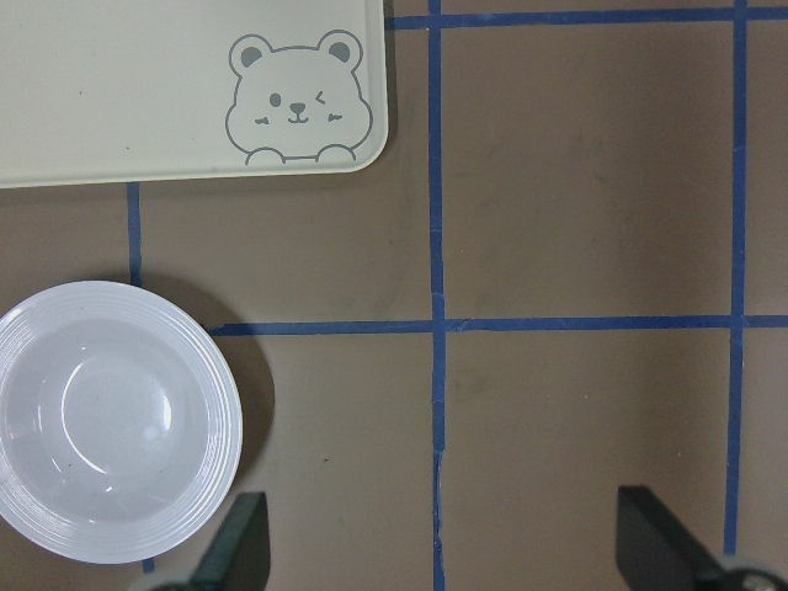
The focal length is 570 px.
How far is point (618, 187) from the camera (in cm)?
45.0
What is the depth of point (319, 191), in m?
0.456
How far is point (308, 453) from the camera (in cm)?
47.5
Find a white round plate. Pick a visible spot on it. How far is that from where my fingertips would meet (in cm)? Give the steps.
Where the fingertips would meet: pixel (438, 501), depth: about 16.0 cm
White round plate: pixel (121, 406), depth: about 46.8 cm
Ahead = object depth - fingertip depth = 46.8 - 16.0 = 30.8 cm
Right of the fingertips: about -23.7 cm
Down from the fingertips: about 3.4 cm
Straight-line distance = sqrt(ahead^2 + right^2 + down^2) = sqrt(30.8^2 + (-23.7)^2 + 3.4^2) = 39.0 cm
